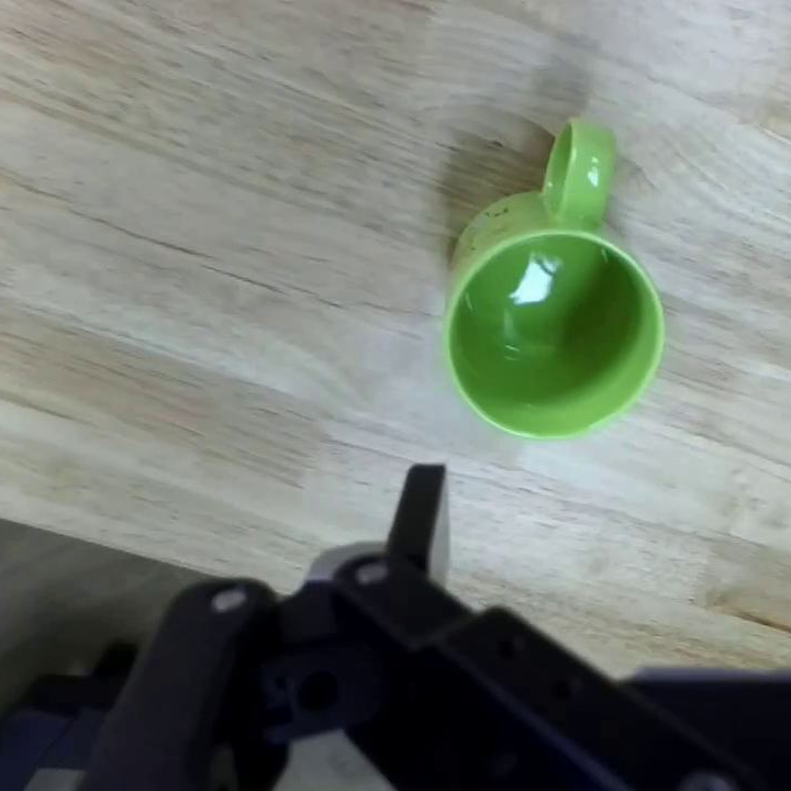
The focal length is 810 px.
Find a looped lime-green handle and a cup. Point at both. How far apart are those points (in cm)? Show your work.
Looped lime-green handle: pixel (583, 149), depth ~ 30.2 cm
Cup: pixel (554, 314), depth ~ 39.3 cm
Offset across the image ~ 5.3 cm
Depth offset = 39.3 - 30.2 = 9.1 cm
Straight-line distance = sqrt(offset across the image**2 + depth offset**2) = sqrt(5.3**2 + 9.1**2) = 10.5 cm
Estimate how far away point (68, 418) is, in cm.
41.1
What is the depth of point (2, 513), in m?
0.431
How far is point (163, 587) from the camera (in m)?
1.263
